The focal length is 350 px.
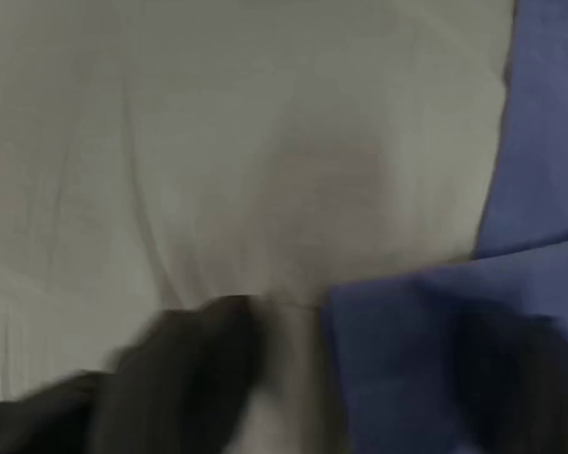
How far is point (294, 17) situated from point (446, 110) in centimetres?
9.2

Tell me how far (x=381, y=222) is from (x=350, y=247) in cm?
1.4

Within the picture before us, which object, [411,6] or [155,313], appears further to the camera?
[411,6]

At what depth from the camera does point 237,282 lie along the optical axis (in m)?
0.12

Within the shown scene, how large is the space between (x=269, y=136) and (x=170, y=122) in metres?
0.05

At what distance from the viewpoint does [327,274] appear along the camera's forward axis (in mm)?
118

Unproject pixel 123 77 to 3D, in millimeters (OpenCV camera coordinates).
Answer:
(-86, -71, 161)

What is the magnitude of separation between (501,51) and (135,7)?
0.710 ft

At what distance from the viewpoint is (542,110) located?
0.399 ft

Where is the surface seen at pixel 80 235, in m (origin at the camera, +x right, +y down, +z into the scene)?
(-0.086, 0.007, 0.136)

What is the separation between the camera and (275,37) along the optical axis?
15.5 cm

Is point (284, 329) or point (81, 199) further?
point (81, 199)

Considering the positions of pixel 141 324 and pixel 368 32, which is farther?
pixel 368 32

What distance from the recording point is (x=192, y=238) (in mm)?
128

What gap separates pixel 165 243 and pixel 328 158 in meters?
0.07

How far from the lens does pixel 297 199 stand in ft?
0.42

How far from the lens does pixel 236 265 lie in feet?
0.40

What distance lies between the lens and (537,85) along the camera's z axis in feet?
0.41

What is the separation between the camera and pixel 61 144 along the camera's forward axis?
15.3cm

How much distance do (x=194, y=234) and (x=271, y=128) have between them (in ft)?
0.17

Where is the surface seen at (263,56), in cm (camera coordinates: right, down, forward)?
(-1.2, -7.8, 15.2)
